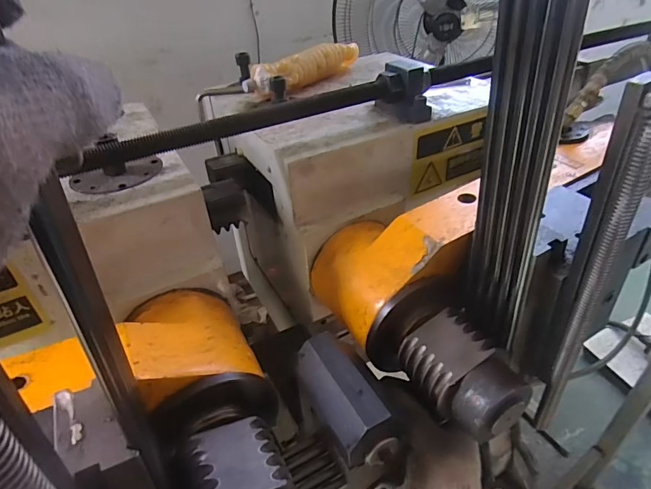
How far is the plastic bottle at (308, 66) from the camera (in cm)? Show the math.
Edge pixels: (242, 87), (359, 51)
Actual span ≈ 19.7 cm
Span in the image = √((359 − 242)² + (87 − 51)²) = 122 px
Focal length ≈ 430 px
Depth = focal length × actual span / span in the image = 430 × 19.7 / 122 = 69.4 cm
